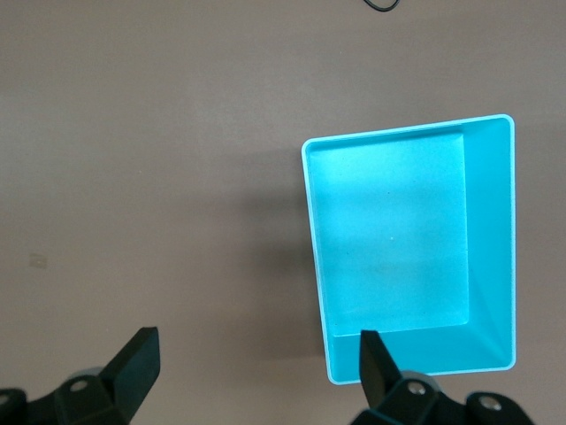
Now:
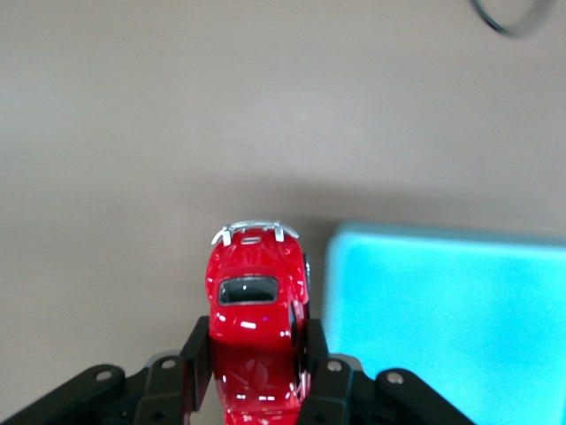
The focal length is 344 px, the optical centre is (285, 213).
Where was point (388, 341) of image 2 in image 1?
[355, 219]
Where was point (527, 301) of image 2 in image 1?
[433, 174]
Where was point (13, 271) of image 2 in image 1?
[102, 226]
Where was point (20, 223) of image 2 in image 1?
[102, 192]
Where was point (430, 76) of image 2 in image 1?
[346, 47]
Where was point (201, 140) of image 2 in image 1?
[213, 113]
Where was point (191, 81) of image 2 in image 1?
[200, 77]
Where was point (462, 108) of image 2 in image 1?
[369, 63]
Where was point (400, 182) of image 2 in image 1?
[341, 116]
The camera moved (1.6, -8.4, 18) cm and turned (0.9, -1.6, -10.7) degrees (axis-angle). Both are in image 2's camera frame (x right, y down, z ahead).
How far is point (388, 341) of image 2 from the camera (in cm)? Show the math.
Same point in image 1: (355, 219)
Lens distortion: small
Corrected for the turn = (355, 219) rotated by (-0.9, 1.6, 10.7) degrees = (362, 238)
Disparity in y = 238 − 341 = -103 px
Pixels from centre = 238 − 213 = 25 px
Depth = (focal length × move down − pixels from centre × move ahead) ÷ disparity = (344 × (-8.4) − 25 × 18) ÷ (-103) = (-2889.6 − 450) ÷ (-103) = -3339.6 ÷ (-103) = 32.4 cm
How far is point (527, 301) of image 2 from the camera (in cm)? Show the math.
Same point in image 1: (433, 174)
Lens distortion: small
Corrected for the turn = (433, 174) rotated by (-0.9, 1.6, 10.7) degrees = (449, 208)
Disparity in y = 208 − 301 = -93 px
Pixels from centre = 208 − 213 = -5 px
Depth = (focal length × move down − pixels from centre × move ahead) ÷ disparity = (344 × (-8.4) − (-5) × 18) ÷ (-93) = (-2889.6 − (-90)) ÷ (-93) = -2799.6 ÷ (-93) = 30.1 cm
